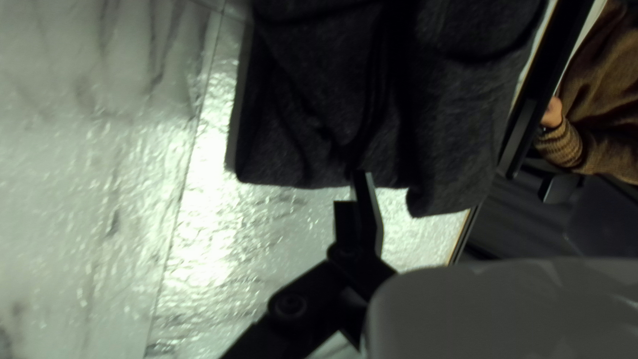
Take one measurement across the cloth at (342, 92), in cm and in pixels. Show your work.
Real size: about 15.0 cm
Edge pixels: (246, 81), (508, 111)
Apparent size = sqrt((508 - 246)^2 + (111 - 81)^2) = 264 px
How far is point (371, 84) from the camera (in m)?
0.175
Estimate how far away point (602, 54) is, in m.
0.991
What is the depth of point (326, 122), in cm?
17.8
